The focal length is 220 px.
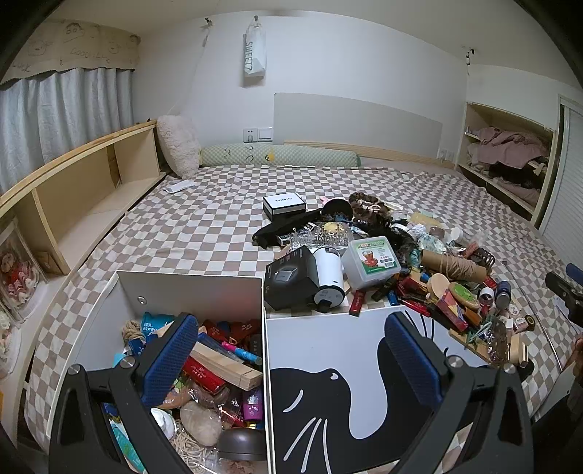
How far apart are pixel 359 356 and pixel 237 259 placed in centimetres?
36.2

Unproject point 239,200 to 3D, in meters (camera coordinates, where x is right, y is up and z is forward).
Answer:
(-0.186, 0.184, 0.801)

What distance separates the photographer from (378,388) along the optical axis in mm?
284

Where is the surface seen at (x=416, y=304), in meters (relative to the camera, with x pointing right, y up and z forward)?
(0.274, -0.117, 0.418)

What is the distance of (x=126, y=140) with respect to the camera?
765mm

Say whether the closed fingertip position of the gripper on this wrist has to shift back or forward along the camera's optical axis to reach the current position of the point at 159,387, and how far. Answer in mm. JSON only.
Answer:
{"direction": "back", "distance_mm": 66}

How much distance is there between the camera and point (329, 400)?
0.274 metres

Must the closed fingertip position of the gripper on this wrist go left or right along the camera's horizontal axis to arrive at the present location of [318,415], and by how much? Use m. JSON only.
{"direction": "right", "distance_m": 0.042}

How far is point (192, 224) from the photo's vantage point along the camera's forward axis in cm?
64.8

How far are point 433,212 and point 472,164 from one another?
3.151ft

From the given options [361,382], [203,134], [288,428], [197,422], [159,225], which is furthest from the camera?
[203,134]

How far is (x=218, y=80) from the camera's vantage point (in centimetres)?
93.6

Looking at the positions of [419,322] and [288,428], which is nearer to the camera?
[288,428]

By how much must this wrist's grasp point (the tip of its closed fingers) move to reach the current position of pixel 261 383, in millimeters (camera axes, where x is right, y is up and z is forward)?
(-36, -136, 118)

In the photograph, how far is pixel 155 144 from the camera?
2.799 feet

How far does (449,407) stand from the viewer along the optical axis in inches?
1.64

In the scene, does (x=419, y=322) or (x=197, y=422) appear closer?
(x=197, y=422)

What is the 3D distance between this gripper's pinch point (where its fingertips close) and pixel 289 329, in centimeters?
28.2

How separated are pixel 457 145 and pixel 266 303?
179.5cm

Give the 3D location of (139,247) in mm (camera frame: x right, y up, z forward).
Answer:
(-419, 6, 526)

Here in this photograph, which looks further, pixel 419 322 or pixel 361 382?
pixel 419 322

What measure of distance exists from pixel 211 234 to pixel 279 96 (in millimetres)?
928

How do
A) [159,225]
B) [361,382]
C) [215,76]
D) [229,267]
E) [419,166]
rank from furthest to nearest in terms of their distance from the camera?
1. [419,166]
2. [215,76]
3. [159,225]
4. [229,267]
5. [361,382]

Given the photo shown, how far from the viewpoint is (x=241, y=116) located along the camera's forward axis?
3.579ft

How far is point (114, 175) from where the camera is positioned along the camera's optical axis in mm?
834

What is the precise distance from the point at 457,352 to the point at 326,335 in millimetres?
276

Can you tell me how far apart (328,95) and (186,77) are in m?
0.830
